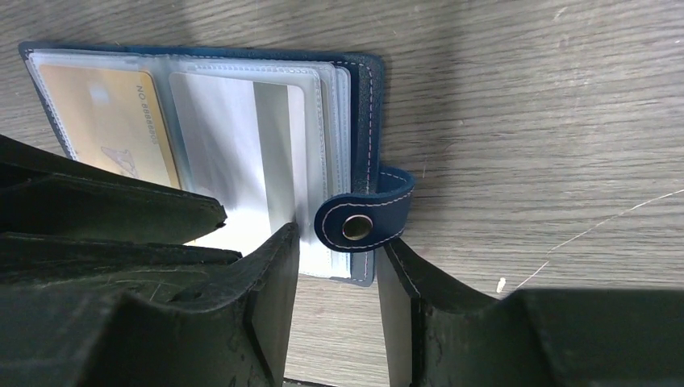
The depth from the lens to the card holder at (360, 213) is 10.9 centimetres.
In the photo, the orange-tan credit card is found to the left of the gripper.
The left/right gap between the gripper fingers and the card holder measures 0.8 centimetres right.
